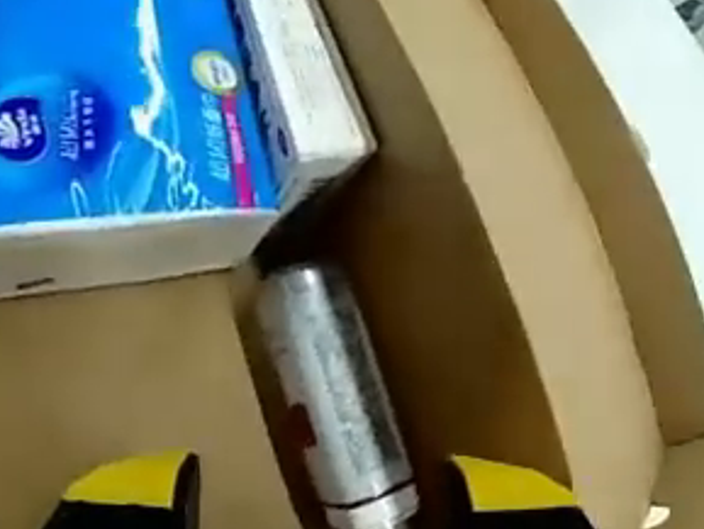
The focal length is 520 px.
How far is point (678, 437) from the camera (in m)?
0.196
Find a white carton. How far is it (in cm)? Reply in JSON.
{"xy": [313, 113], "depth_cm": 15.3}
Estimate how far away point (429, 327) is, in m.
0.147
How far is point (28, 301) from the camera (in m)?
0.159
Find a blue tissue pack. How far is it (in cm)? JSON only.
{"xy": [105, 149], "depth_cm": 12.9}
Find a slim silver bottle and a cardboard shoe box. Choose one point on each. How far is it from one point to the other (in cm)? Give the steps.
Slim silver bottle: pixel (317, 337), depth ≈ 16.1 cm
Cardboard shoe box: pixel (512, 301), depth ≈ 12.1 cm
Offset in the image plane ≈ 5.0 cm
Depth offset = 16.1 − 12.1 = 4.0 cm
Total distance = √(offset in the image plane² + depth offset²) = √(5.0² + 4.0²) = 6.4 cm
